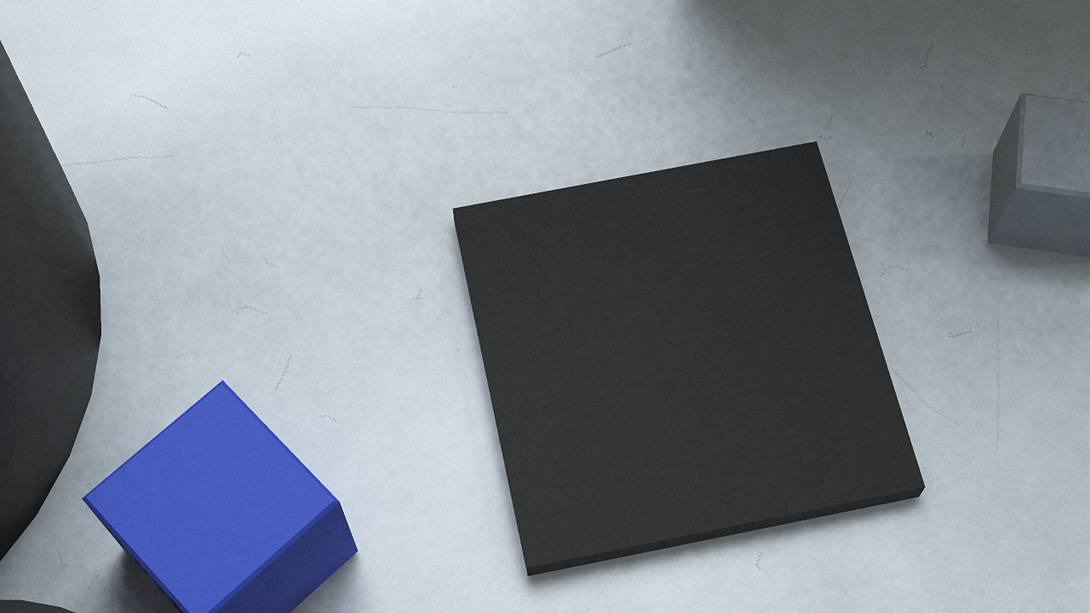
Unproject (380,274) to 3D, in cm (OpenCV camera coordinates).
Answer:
(-4.4, -0.8, 44.9)

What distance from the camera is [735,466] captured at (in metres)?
0.418

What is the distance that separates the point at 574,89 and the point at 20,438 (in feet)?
0.580

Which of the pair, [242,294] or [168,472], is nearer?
[168,472]

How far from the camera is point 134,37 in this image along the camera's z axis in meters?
0.480

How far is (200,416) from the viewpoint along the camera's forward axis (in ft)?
1.274

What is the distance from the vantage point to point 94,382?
436 mm

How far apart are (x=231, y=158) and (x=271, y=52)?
35mm

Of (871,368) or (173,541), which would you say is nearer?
(173,541)

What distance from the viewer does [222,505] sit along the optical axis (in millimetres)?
379

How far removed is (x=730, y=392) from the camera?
0.426 meters

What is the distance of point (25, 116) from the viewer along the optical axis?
15.21 inches

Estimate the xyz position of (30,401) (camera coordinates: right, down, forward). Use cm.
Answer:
(-11.9, 2.2, 39.2)

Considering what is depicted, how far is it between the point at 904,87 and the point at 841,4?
0.032 m

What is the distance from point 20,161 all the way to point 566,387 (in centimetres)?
14.3

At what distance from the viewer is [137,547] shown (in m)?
0.375

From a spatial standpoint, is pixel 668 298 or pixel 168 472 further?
pixel 668 298
